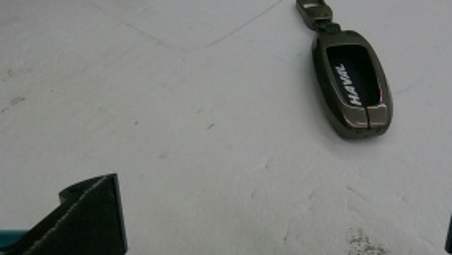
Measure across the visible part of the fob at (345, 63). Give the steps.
Actual size ≈ 3.7 cm
Opposite edges: (315, 72), (376, 55)
Size in pixels = √((376 - 315)² + (72 - 55)²) = 63 px
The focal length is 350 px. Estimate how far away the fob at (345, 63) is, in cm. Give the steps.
Distance from the camera = focal length × actual size / size in pixels = 350 × 3.7 / 63 = 20.6 cm
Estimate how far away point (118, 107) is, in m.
0.21
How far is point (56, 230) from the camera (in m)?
0.07
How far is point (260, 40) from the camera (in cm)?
24.9
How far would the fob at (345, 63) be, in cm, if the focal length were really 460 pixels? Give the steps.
Distance from the camera = focal length × actual size / size in pixels = 460 × 3.7 / 63 = 27.0 cm
